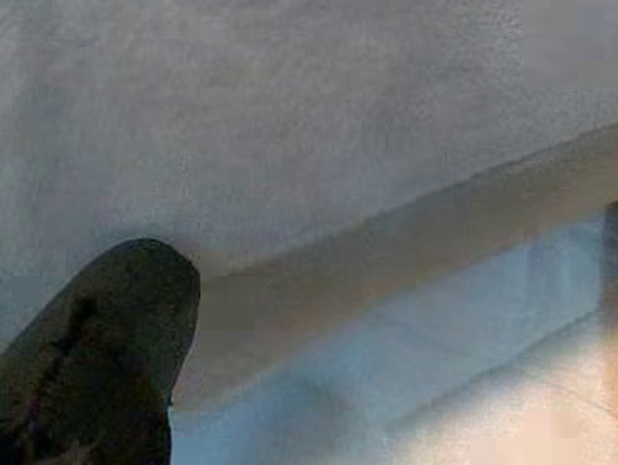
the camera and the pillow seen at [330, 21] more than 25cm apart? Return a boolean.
False
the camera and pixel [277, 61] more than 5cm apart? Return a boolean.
True
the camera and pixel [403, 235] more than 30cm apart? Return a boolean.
False
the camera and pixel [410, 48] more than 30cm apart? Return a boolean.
False
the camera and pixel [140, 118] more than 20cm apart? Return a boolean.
False
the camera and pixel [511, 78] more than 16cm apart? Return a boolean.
False
